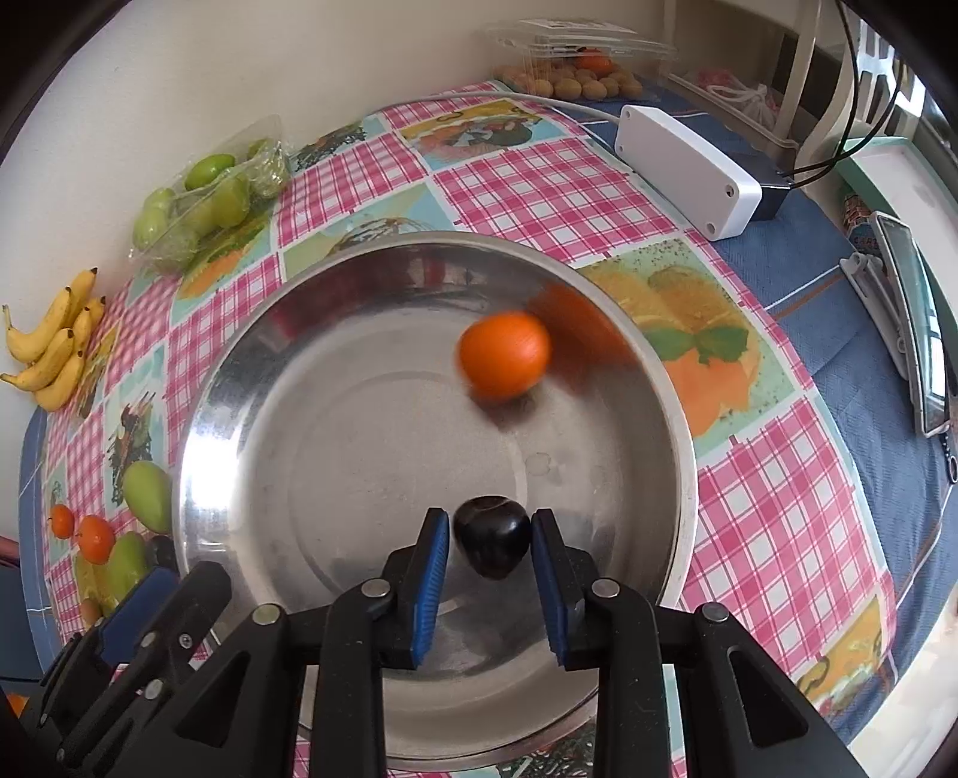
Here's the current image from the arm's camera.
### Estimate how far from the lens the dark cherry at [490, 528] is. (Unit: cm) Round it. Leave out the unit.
11

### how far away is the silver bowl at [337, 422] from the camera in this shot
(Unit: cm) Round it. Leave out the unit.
17

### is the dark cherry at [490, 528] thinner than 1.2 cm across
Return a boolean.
false

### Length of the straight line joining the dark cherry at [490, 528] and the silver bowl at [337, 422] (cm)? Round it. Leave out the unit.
10

